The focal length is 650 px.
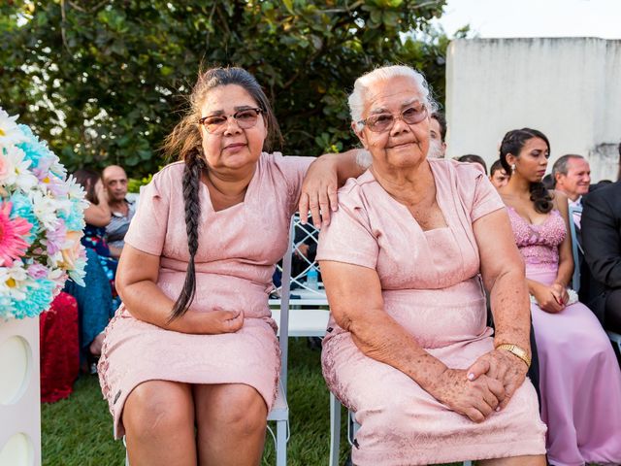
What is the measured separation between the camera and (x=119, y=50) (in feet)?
21.0

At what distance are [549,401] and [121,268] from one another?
2.06m

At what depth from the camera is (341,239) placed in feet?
7.82

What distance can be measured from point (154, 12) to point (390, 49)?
2.57 meters

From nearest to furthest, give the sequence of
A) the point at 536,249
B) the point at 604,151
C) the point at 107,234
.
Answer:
the point at 536,249 → the point at 107,234 → the point at 604,151

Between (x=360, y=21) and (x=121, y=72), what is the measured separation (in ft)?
8.51

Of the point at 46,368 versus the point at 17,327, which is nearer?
the point at 17,327

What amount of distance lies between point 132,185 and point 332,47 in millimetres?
2713

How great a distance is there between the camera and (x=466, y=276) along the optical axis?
8.08ft

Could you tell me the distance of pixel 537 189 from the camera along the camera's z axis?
4.12 m

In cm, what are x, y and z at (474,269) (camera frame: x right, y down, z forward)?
(63, 14, 248)

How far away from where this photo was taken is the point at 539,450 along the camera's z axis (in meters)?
2.10

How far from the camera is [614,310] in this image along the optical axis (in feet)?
10.5

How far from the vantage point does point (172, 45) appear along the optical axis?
6.90m

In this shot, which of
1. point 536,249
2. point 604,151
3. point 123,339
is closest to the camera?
point 123,339

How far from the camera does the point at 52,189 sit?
6.04ft

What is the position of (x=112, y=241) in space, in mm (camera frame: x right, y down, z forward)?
(-1848, 77, 6051)

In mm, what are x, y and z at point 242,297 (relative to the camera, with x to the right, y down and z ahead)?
(-266, 251, 2529)

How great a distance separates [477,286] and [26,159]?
5.50 ft

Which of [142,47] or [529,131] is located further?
[142,47]

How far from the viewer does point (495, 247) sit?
97.8 inches

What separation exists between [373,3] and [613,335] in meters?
4.02

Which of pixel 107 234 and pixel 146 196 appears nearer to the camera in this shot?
pixel 146 196
